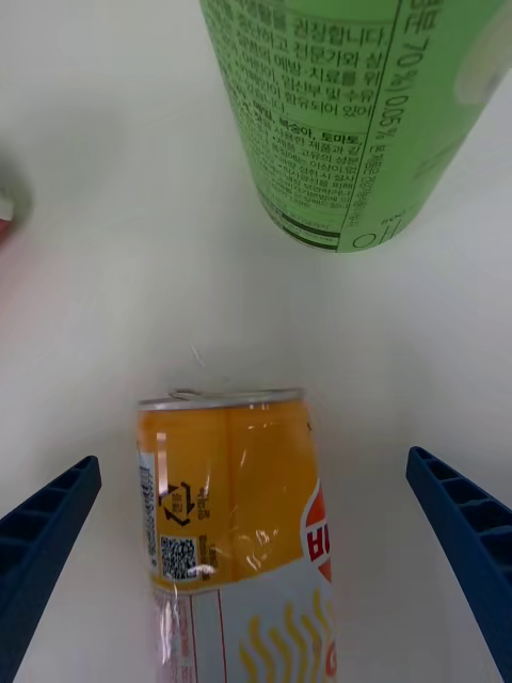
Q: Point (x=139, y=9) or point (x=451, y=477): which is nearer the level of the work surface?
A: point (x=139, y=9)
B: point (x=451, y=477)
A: A
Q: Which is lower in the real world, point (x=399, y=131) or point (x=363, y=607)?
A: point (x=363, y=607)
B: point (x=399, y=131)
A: A
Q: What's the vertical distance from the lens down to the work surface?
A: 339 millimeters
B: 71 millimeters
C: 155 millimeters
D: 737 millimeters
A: C
